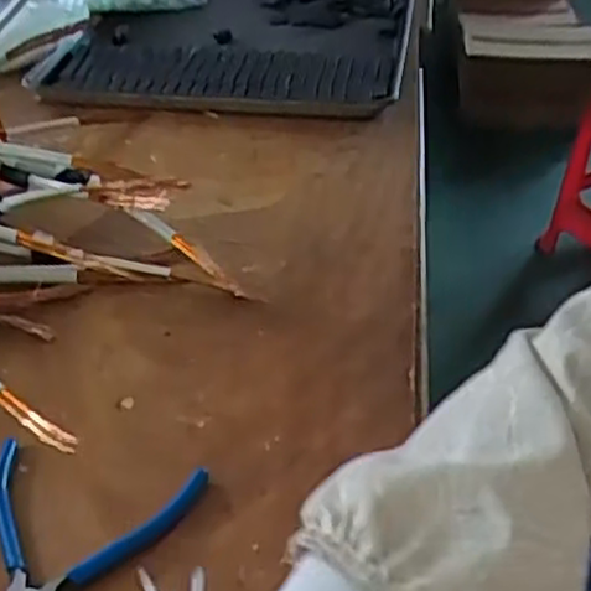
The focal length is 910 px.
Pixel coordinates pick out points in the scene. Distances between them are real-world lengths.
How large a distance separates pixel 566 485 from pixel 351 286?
399 mm

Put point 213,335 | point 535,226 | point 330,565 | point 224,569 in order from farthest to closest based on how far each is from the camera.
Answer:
point 535,226 → point 213,335 → point 224,569 → point 330,565

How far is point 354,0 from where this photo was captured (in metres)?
1.19

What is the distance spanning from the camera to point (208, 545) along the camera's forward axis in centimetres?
49.9

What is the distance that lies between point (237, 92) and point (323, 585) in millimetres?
709

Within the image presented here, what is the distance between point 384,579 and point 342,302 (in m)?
0.40

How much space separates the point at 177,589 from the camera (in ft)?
1.53

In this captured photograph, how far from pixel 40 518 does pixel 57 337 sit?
0.538 ft

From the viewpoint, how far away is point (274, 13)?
45.36 inches

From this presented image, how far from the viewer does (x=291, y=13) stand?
1.15m

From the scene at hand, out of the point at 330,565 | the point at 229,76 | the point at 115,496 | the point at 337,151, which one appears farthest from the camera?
the point at 229,76

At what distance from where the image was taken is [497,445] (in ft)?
1.11

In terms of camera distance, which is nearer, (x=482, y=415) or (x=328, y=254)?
(x=482, y=415)

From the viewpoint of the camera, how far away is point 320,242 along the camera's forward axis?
29.51 inches

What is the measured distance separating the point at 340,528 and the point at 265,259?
16.43 inches

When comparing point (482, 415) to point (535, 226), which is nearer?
point (482, 415)

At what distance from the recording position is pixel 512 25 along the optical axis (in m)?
2.64

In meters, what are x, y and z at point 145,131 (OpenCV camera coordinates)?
(-0.147, -0.160, 0.902)

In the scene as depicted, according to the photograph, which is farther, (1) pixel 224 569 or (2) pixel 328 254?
(2) pixel 328 254

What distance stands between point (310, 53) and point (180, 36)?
155 mm

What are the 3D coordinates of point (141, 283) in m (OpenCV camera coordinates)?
(-0.117, -0.009, 0.697)

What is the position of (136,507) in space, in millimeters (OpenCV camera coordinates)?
(-95, 127, 539)

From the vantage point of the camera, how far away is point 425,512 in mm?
318
